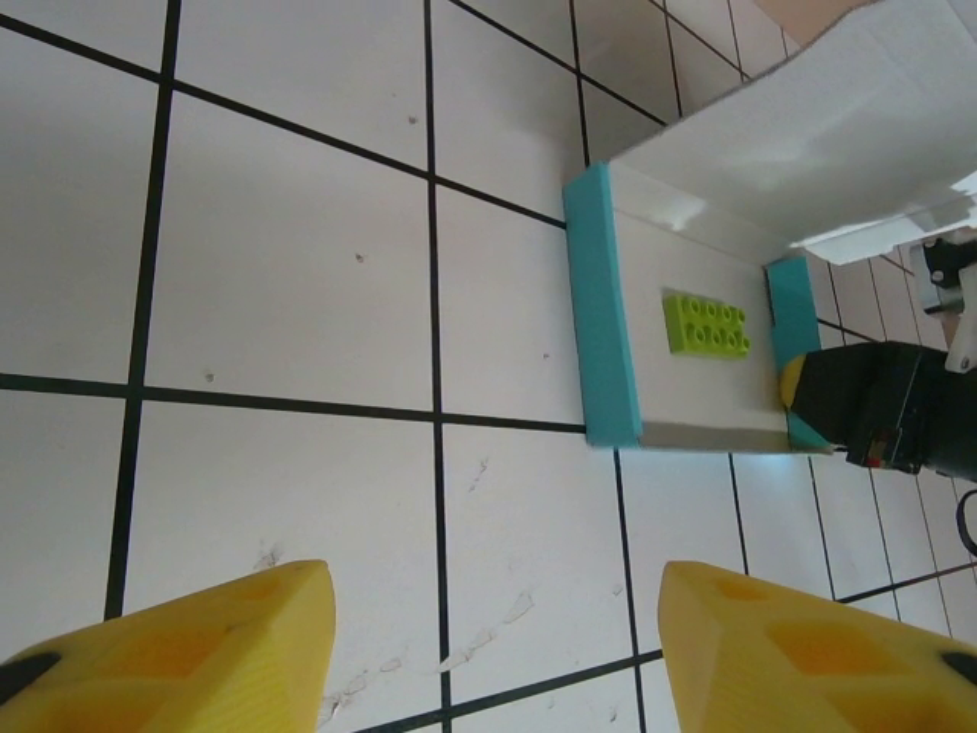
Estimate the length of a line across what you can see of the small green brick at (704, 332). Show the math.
Real span ≈ 3.4 cm
Endpoints: (702, 356), (709, 299)
Span in the image = √((709 - 702)² + (356 - 299)²) = 57 px
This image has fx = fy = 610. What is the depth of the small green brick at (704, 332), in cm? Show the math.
Depth = focal length × real span / span in the image = 610 × 3.4 / 57 = 36.4 cm
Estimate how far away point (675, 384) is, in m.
0.326
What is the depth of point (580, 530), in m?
0.257
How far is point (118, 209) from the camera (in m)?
0.172
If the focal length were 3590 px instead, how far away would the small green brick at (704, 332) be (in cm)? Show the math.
Depth = focal length × real span / span in the image = 3590 × 3.4 / 57 = 214.1 cm
